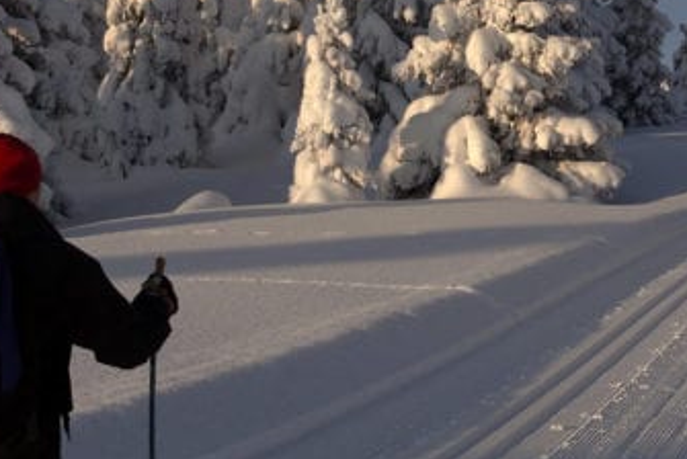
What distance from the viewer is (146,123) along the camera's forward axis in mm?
32562

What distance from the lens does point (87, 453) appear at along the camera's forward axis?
5.47 meters

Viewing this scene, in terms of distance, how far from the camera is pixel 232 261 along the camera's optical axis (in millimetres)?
11923

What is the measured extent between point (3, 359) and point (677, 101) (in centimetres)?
6131

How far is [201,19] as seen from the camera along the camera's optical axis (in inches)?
1374

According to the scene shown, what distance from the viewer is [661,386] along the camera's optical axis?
6.81 metres

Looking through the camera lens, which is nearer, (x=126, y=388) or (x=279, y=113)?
(x=126, y=388)

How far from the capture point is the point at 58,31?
25.3 meters

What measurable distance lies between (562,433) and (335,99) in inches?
728

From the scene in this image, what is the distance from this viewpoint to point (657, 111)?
44515 mm

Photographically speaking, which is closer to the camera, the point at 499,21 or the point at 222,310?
the point at 222,310

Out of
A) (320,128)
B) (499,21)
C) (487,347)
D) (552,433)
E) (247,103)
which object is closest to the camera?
(552,433)

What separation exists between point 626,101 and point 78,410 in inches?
1677

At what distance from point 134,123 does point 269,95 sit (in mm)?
4928

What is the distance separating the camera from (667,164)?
26.2 m

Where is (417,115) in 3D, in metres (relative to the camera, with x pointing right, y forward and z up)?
(1.72, 20.81, 2.65)

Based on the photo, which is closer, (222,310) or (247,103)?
(222,310)

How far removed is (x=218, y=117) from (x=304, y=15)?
5303 millimetres

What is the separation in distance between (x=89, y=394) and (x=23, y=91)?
18.1 m

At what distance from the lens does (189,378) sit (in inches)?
258

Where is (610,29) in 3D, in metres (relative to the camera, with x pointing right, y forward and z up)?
(12.48, 40.84, 9.39)

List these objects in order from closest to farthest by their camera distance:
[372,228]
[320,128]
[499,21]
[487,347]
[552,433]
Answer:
[552,433] → [487,347] → [372,228] → [499,21] → [320,128]

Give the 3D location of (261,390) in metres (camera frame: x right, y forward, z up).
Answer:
(-0.57, 6.60, -1.15)
